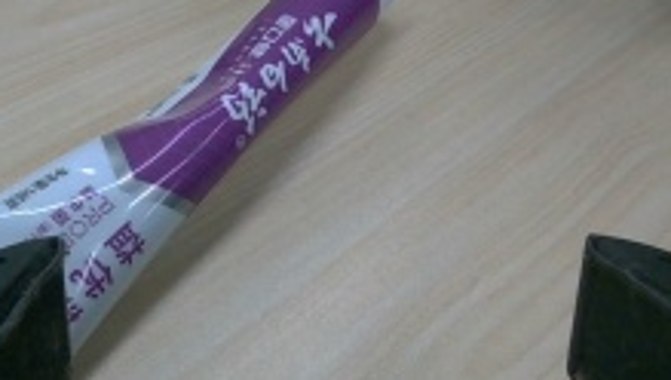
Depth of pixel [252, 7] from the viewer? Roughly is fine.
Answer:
24 centimeters.
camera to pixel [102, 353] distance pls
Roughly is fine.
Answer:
14 centimeters.
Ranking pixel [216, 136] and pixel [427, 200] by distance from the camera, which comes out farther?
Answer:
Pixel [427, 200].
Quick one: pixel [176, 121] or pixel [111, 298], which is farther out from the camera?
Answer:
Pixel [176, 121].
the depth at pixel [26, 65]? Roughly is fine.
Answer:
20 centimeters.
